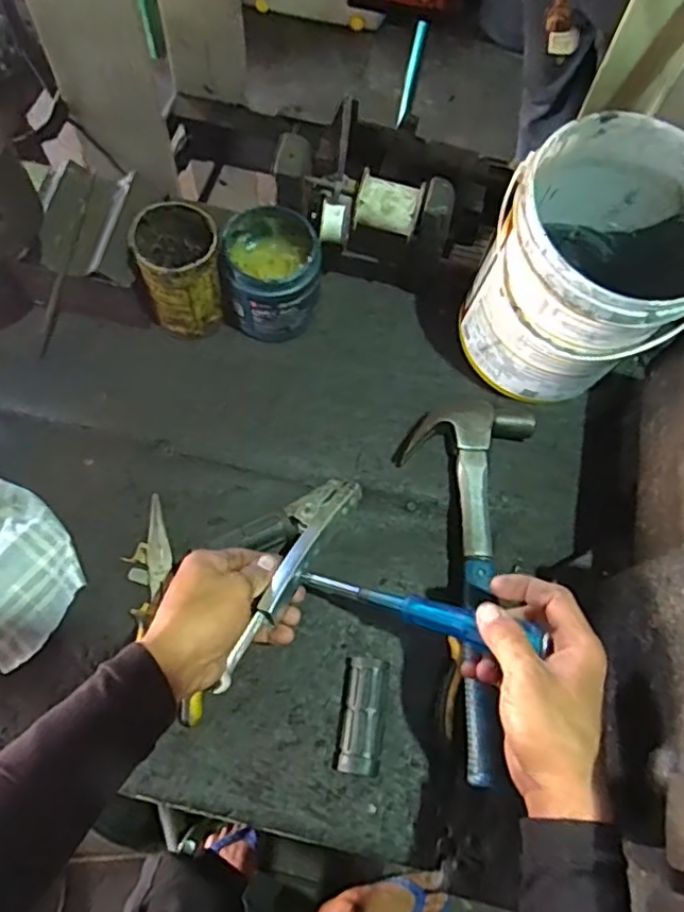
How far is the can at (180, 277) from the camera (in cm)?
60.9
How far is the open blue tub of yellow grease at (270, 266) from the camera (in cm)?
62.1
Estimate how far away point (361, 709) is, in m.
0.50
